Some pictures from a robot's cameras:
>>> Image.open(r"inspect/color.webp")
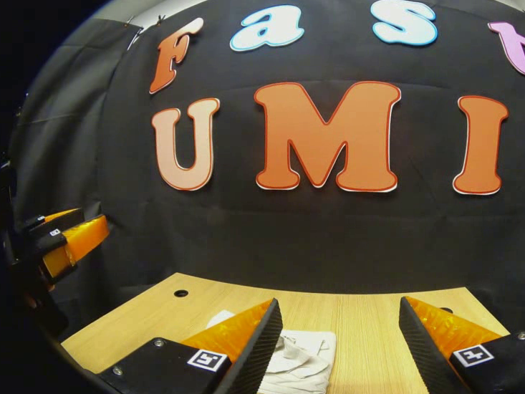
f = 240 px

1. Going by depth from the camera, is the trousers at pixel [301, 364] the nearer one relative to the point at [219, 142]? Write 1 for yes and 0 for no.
1
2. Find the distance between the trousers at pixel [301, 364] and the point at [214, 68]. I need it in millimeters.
Approximately 815 millimeters.
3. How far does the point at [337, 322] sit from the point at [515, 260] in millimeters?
Approximately 626 millimeters.
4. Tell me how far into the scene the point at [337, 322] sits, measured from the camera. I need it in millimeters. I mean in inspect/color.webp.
Approximately 484 millimeters.
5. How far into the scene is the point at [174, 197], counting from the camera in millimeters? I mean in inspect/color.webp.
Approximately 741 millimeters.
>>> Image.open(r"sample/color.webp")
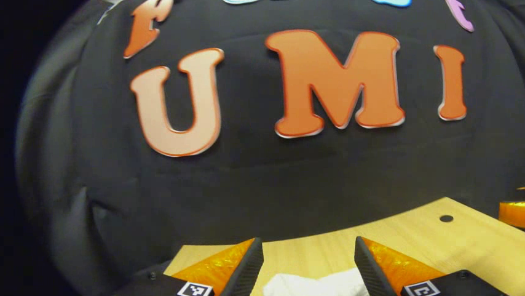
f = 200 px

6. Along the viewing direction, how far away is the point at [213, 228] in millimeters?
Approximately 503 millimeters.
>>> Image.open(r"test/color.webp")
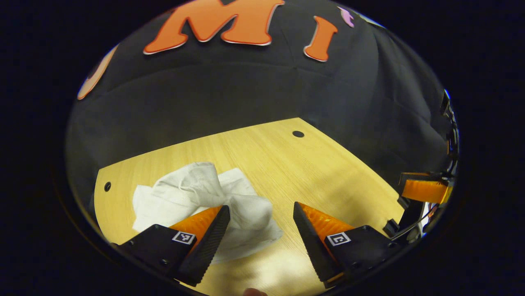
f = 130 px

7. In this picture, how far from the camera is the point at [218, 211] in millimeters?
Approximately 119 millimeters.
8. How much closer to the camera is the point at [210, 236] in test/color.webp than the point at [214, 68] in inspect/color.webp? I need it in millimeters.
499 millimeters.
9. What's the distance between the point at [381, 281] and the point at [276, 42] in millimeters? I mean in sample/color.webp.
Approximately 433 millimeters.
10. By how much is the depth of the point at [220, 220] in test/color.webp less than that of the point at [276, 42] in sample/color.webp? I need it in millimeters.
244 millimeters.
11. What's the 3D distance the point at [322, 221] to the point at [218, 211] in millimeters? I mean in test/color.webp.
Approximately 104 millimeters.
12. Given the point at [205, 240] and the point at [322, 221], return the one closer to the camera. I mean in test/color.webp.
The point at [205, 240].
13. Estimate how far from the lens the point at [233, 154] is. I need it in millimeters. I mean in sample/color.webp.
Approximately 450 millimeters.
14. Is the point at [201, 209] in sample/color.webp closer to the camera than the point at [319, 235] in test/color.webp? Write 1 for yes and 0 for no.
0
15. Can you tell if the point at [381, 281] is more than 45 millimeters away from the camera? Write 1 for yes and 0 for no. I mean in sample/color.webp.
1
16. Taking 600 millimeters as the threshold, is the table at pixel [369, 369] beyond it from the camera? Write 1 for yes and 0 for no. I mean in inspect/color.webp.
0
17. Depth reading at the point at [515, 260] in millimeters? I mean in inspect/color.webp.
Approximately 356 millimeters.
